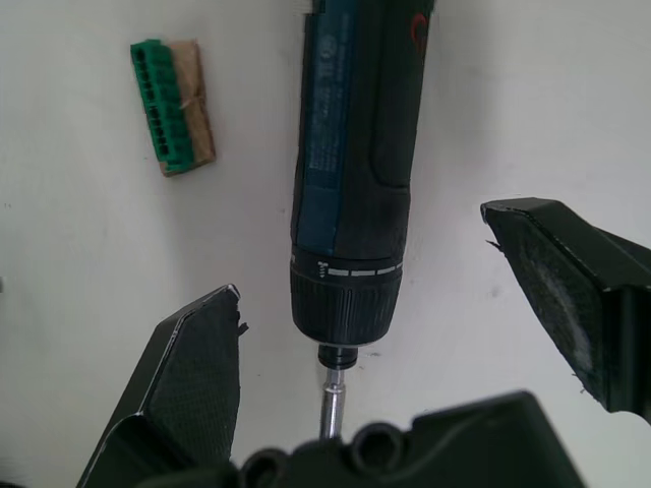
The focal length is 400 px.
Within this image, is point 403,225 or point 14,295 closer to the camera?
point 403,225

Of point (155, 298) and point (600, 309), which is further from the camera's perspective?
point (155, 298)

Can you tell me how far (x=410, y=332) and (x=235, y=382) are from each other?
2.73 inches

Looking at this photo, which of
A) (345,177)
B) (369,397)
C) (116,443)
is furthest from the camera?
(369,397)

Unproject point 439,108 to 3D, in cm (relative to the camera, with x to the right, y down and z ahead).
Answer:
(3.6, -4.2, 12.5)

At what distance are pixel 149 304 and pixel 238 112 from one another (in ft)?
0.300

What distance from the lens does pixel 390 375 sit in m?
0.147

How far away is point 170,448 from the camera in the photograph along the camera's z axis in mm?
65

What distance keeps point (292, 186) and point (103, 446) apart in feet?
0.330

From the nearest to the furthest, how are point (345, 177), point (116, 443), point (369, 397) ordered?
point (116, 443)
point (345, 177)
point (369, 397)

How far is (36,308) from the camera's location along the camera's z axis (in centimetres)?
18.6

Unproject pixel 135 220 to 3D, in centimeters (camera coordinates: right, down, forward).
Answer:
(-7.8, -0.9, 16.4)

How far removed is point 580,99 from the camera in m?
0.115

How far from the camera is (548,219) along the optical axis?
0.255 ft

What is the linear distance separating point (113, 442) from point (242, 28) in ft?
0.414

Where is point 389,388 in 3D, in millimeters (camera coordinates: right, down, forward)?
(24, 55, 149)

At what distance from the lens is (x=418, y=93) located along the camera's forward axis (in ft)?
0.346

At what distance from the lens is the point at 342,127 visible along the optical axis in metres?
0.104

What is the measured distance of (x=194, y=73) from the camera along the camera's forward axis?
0.451ft

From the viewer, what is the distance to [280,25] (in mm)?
130

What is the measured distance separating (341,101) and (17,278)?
0.178 metres

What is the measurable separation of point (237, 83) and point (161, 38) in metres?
0.034

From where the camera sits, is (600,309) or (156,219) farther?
(156,219)
